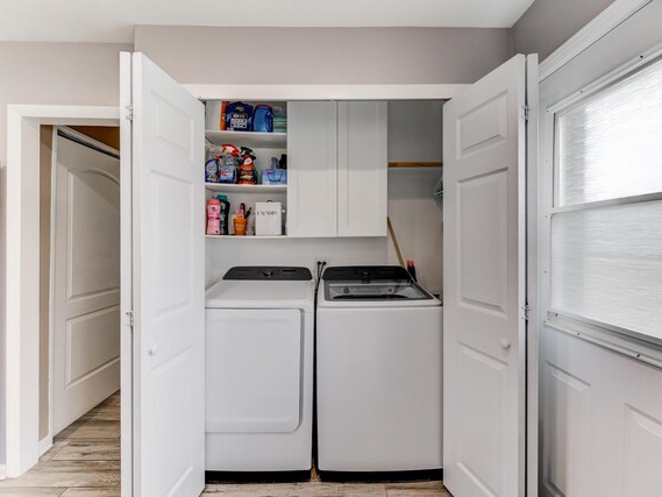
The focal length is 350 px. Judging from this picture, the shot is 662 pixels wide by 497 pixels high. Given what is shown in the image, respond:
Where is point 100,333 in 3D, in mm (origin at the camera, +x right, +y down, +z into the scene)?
(-1791, 661, 2757)

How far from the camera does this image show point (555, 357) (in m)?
1.51

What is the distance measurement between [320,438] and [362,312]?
0.71 metres

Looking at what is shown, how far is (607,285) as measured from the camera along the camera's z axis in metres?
1.27

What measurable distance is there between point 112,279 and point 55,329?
2.27ft

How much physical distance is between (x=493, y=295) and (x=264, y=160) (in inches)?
70.4

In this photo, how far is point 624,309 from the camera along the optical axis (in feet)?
3.96

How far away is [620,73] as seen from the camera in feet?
3.89

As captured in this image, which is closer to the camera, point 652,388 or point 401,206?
point 652,388

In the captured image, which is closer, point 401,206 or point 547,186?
point 547,186

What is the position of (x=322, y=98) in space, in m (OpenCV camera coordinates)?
(-0.04, -0.77, 1.82)

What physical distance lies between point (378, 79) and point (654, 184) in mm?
1247

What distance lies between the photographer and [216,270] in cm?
258

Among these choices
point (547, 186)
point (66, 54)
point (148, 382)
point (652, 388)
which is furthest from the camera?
point (66, 54)

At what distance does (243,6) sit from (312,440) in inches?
89.4

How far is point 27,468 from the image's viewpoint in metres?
2.00

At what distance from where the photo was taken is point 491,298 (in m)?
1.49

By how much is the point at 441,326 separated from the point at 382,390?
0.46m

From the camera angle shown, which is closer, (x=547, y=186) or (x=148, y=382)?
(x=148, y=382)

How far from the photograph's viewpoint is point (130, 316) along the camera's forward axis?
1.28m

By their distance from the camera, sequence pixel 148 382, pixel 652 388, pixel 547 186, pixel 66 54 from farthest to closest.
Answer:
pixel 66 54, pixel 547 186, pixel 148 382, pixel 652 388

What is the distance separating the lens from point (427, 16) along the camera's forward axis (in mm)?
1756

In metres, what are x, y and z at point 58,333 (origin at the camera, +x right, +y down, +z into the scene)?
(-1.76, 0.55, 2.30)
